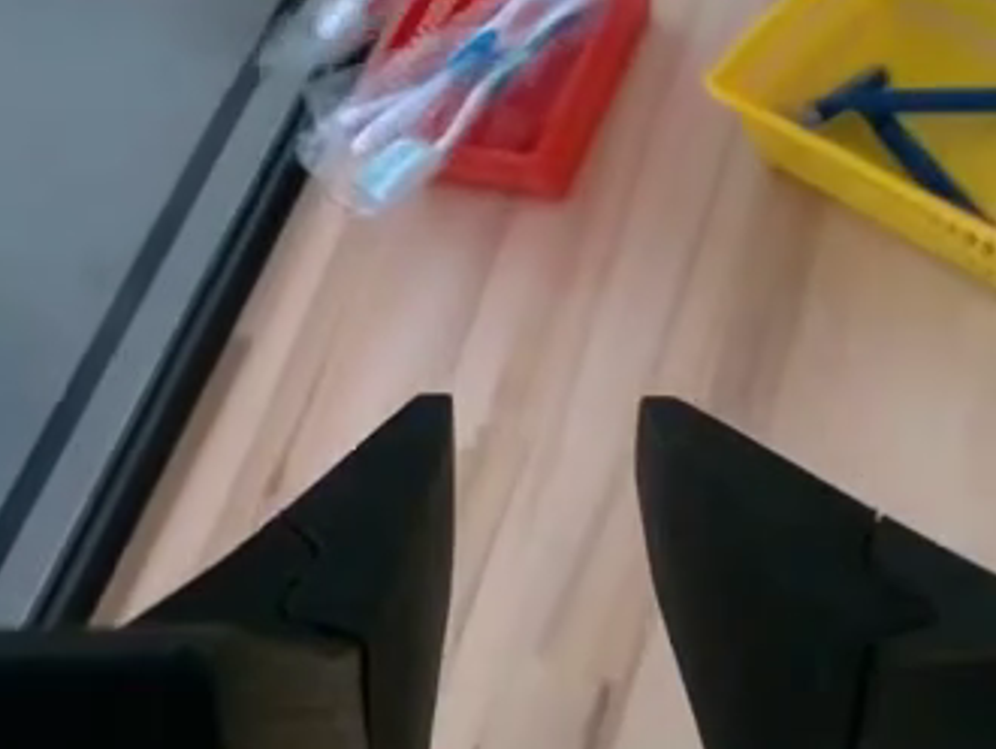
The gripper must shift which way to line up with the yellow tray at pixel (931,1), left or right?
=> right
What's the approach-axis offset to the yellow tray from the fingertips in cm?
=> 33.6
